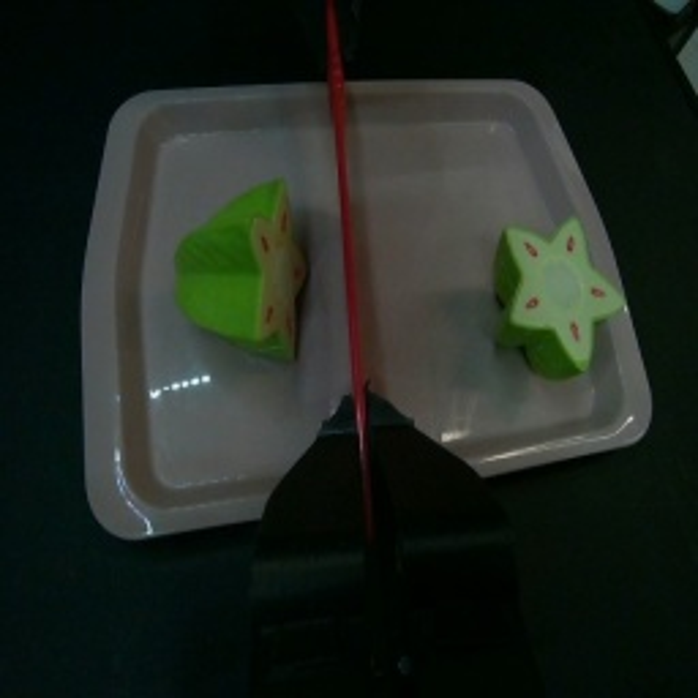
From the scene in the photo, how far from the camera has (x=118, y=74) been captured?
194 millimetres

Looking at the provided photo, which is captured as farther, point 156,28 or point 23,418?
point 156,28

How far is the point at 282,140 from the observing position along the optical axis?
19.0 cm

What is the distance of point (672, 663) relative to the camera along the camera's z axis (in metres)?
0.144

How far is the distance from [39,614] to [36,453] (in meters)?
0.038

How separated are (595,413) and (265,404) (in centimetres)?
12.4

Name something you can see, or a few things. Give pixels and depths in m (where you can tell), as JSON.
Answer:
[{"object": "thin red cord", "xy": [344, 192]}, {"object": "pink board", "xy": [164, 437], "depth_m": 0.146}]

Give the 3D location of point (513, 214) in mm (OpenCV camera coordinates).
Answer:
(73, -47, 192)

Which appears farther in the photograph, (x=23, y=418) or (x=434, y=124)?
(x=434, y=124)

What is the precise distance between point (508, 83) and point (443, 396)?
13.0cm

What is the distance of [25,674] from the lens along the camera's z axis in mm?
124

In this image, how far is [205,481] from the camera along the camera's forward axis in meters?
0.142

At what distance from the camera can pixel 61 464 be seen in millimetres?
142

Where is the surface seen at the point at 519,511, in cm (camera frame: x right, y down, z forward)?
(6.1, 4.3, 15.3)

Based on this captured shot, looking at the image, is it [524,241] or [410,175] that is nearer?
[524,241]

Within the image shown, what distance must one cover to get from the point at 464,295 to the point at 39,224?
172mm

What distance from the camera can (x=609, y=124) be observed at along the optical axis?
0.716 ft

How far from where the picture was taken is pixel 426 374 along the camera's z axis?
0.536 feet
